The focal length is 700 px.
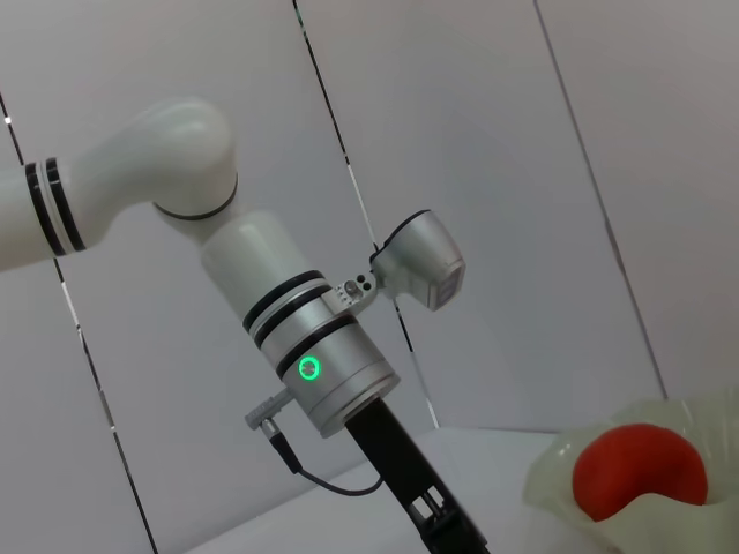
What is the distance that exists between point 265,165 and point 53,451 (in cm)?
43.6

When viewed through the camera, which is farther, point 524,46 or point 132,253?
point 132,253

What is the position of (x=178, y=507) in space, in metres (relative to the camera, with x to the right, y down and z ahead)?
(-0.242, 0.279, 0.859)

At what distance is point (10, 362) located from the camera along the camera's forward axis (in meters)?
0.790

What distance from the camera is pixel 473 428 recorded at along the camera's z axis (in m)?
0.943

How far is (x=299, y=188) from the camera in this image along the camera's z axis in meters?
0.966

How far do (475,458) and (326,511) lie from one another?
18.1cm

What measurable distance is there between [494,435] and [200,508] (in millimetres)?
376

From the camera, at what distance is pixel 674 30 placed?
0.564 m

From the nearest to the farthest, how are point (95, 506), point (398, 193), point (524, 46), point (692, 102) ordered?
point (692, 102), point (524, 46), point (95, 506), point (398, 193)

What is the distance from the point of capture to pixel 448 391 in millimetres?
971

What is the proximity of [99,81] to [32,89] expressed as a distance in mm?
76

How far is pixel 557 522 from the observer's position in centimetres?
57.2

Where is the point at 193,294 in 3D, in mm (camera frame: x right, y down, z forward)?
(-234, 21, 892)

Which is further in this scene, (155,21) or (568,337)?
(155,21)

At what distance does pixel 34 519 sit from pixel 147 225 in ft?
1.175

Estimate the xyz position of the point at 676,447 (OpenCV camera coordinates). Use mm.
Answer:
(213, 121, 504)

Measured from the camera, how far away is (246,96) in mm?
946

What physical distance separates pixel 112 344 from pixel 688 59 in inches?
26.84

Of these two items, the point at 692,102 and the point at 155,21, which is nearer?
the point at 692,102

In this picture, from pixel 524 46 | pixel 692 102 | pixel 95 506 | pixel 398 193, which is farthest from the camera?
pixel 398 193

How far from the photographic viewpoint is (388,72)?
0.890m

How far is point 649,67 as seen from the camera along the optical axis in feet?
1.940
